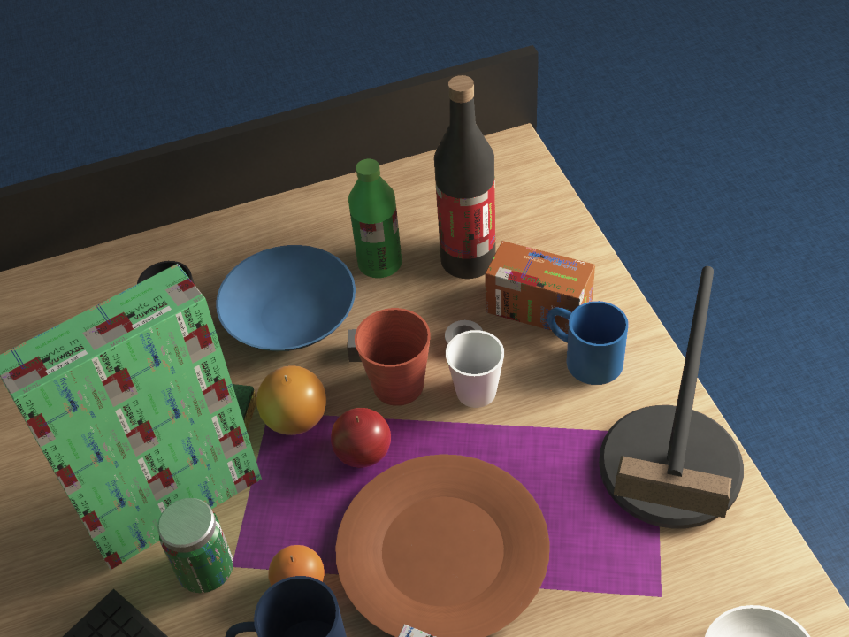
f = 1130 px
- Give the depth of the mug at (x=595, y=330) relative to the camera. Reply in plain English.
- About 1.43 metres from the camera.
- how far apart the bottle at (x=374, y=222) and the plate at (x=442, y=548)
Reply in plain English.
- Close to 0.44 metres.
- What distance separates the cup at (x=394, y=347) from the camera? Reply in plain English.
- Approximately 1.42 metres.
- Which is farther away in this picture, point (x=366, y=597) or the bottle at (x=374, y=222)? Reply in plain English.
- The bottle at (x=374, y=222) lies farther out.
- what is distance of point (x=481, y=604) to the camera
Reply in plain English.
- Looks like 1.21 metres.
